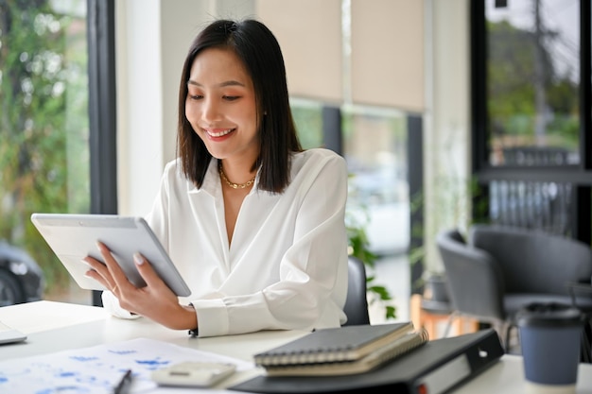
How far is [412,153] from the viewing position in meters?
5.82

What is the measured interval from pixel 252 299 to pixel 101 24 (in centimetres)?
191

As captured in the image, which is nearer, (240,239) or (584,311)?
(240,239)

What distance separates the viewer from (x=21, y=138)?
11.1 ft

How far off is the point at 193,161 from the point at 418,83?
11.3 feet

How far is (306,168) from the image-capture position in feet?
7.20

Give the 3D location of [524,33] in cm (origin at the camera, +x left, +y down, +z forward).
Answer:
(-153, -109, 553)

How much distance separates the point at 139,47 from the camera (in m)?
3.35

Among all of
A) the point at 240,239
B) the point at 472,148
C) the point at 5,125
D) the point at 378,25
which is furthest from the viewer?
the point at 472,148

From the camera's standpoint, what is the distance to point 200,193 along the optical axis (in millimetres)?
2242

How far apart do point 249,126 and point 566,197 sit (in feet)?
12.3

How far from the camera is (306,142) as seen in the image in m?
4.79

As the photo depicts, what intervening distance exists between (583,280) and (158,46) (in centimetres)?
266

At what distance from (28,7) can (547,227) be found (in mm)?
3671

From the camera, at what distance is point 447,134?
19.0 feet

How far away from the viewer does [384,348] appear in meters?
1.35

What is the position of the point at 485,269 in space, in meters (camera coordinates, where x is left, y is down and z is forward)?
(-0.95, 0.37, 4.16)

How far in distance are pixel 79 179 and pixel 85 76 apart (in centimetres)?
43

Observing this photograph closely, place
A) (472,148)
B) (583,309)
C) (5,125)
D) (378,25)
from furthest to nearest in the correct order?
(472,148) → (378,25) → (583,309) → (5,125)

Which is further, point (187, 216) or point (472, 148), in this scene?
point (472, 148)

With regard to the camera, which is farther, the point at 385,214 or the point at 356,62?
the point at 385,214

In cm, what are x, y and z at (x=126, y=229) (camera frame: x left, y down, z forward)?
(33, 6, 163)

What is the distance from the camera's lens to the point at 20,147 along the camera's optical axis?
338 cm
